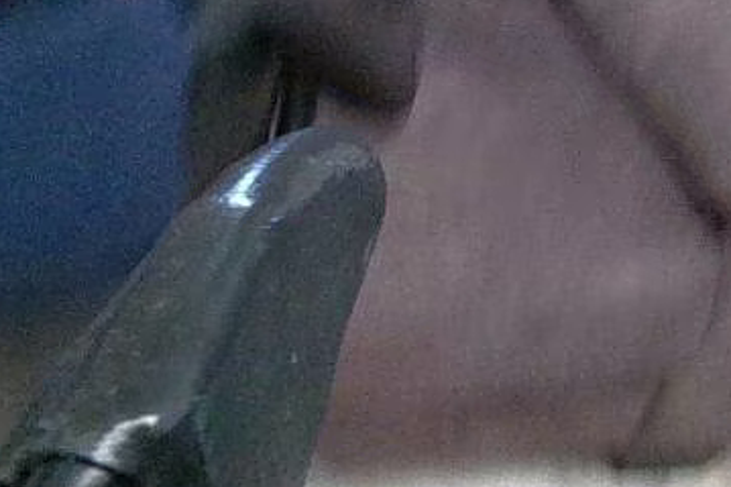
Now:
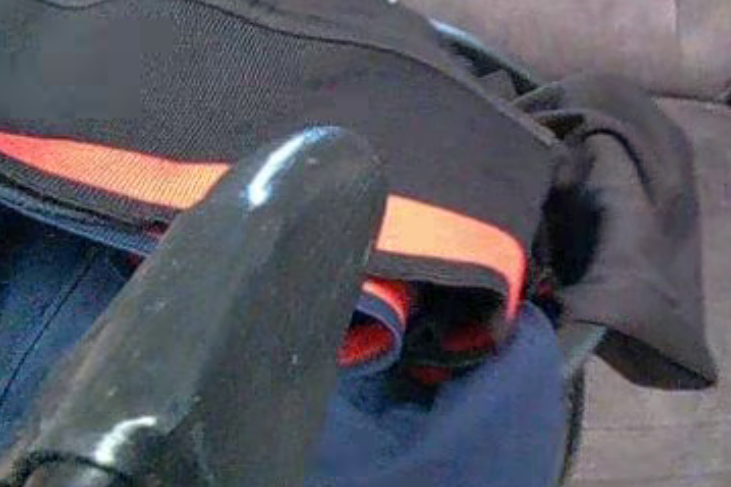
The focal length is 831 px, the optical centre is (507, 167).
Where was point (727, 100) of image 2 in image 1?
out of view
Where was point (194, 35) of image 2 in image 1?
out of view
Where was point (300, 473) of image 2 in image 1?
on the gripper
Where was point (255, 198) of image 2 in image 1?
on the gripper
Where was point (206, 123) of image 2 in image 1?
out of view
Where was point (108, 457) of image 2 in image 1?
on the gripper
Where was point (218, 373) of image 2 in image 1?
on the gripper
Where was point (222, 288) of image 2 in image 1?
on the gripper
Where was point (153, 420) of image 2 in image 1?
on the gripper
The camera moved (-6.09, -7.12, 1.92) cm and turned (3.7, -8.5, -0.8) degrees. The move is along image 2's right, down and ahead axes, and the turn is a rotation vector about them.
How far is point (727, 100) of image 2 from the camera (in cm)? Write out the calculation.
Match in image 1: out of view, so can't triangulate
Depth by eye ≈ 103.5 cm
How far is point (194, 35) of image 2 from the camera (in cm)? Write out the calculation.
Match in image 1: out of view, so can't triangulate
Depth by eye ≈ 20.4 cm
